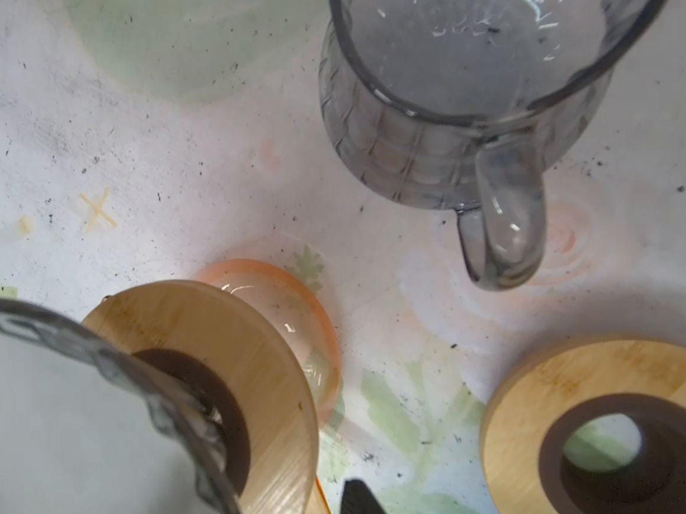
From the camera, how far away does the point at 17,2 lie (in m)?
0.23

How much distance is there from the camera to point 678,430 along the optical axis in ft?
0.57

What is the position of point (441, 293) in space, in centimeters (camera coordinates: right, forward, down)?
(4.5, 20.8, 1.8)

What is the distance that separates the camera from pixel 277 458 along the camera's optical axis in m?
0.12

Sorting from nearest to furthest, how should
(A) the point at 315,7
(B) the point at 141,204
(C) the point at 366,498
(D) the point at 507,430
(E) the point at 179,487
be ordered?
(E) the point at 179,487 < (C) the point at 366,498 < (D) the point at 507,430 < (A) the point at 315,7 < (B) the point at 141,204

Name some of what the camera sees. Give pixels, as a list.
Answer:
- spare wooden ring [640, 466]
- white coffee filter [39, 453]

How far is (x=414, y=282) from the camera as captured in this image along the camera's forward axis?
0.21 meters

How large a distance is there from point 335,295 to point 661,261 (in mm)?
136

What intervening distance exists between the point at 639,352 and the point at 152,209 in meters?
0.24

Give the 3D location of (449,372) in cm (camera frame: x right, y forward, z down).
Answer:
(5.0, 21.1, 5.5)

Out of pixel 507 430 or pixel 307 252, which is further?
pixel 307 252

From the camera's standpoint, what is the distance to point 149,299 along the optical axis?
0.395 ft

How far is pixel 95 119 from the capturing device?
0.23 meters

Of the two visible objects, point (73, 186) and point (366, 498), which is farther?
point (73, 186)

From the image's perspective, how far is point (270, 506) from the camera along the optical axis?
12.0cm

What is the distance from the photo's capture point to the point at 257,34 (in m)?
0.21

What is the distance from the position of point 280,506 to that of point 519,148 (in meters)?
0.12

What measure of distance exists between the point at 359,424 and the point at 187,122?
7.30 inches
